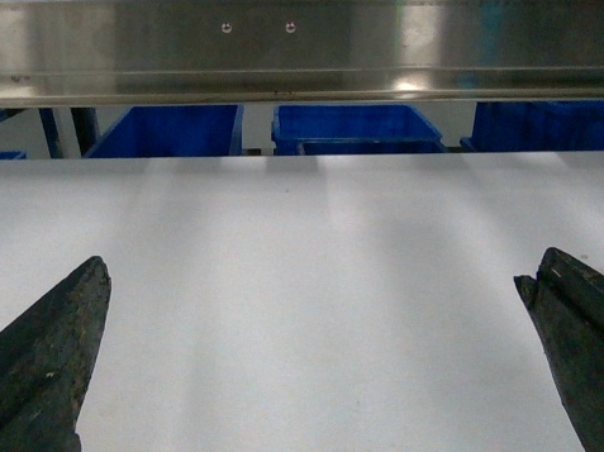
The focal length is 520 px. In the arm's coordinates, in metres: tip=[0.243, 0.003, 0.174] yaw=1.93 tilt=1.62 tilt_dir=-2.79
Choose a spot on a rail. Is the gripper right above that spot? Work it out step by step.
Rail: pixel (267, 34)
Going straight down, the gripper lands: below the picture
Error right in the picture ≈ -0.015 m
Error up in the picture ≈ 0.384 m
Picture right, in the arm's axes = (cos(yaw), sin(yaw)) = (cos(1.93), sin(1.93)) = (-0.352, 0.936)
Picture up, in the arm's axes = (-sin(yaw), cos(yaw)) = (-0.936, -0.352)
Move = error right × picture right + error up × picture up = -0.015 × (-0.352, 0.936) + 0.384 × (-0.936, -0.352) = (-0.354, -0.149) m
Target = tip + move = (0.243, 0.003) + (-0.354, -0.149) = (-0.111, -0.146) m
Distance to move = √((-0.354)² + (-0.149)²) = 0.384 m
Lined up (within 0.02 m)? 0.384 ≥ 0.02, so no
